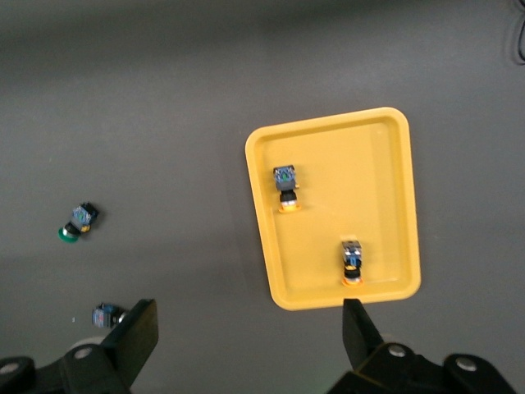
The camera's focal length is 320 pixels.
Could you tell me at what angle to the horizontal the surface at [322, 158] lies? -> 1°
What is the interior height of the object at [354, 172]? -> 0.028 metres
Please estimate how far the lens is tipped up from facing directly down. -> 14°
